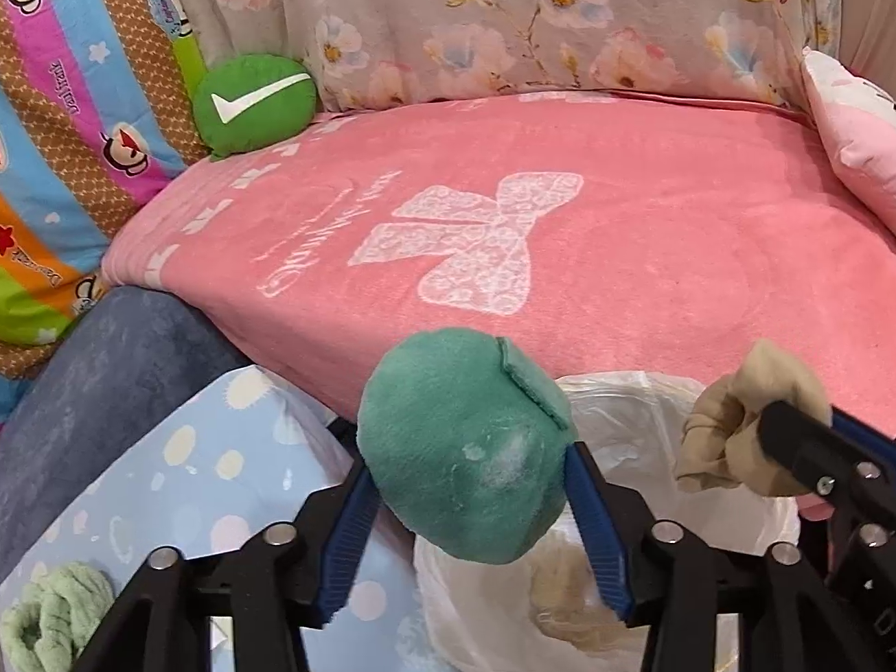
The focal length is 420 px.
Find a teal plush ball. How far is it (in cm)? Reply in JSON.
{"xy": [463, 426], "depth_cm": 10.2}
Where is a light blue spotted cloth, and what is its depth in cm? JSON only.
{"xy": [235, 463], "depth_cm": 35.1}
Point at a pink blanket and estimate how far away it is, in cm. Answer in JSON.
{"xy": [597, 230], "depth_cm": 42.7}
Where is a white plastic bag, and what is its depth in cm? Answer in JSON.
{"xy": [536, 662], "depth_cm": 22.9}
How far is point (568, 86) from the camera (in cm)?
76.6
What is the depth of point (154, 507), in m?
0.320
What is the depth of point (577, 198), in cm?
47.7
